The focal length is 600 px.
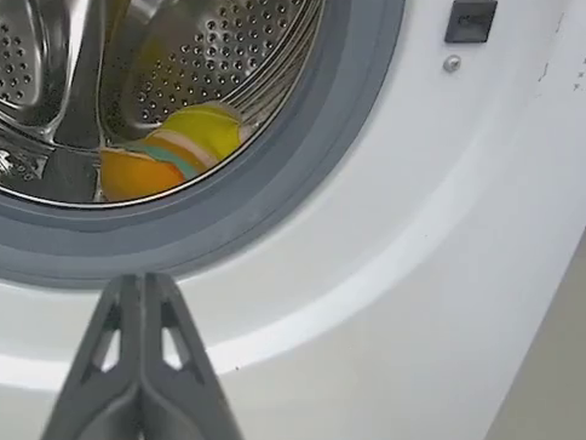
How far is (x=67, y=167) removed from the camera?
68.3 centimetres

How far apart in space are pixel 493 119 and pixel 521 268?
0.105 m

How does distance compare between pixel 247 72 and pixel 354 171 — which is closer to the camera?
pixel 354 171

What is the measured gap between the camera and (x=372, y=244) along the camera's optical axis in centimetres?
40.3

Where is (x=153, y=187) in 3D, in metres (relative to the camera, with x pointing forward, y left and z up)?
(0.538, 0.128, 0.030)

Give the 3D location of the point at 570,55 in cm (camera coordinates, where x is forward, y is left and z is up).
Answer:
(33.8, -13.6, 8.2)

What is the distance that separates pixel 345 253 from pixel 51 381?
227 millimetres

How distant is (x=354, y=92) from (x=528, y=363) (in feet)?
1.982

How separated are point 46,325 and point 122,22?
1.358 ft

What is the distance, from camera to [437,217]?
38.9 cm

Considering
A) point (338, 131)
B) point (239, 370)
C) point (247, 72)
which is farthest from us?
point (247, 72)

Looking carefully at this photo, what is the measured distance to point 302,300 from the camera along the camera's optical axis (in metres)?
0.417

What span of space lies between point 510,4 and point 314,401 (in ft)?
0.940

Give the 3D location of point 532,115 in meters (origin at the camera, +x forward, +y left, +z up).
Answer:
(0.353, -0.124, 0.055)

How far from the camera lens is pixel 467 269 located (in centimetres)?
40.5

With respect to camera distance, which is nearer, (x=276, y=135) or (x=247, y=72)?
(x=276, y=135)

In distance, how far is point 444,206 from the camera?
1.269ft

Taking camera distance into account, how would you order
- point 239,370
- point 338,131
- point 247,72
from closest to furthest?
1. point 338,131
2. point 239,370
3. point 247,72

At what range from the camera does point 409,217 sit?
1.299 ft

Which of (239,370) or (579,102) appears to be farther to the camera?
(239,370)

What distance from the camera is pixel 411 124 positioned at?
1.195 ft

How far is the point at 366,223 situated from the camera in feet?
1.296

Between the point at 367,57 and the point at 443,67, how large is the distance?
45 mm
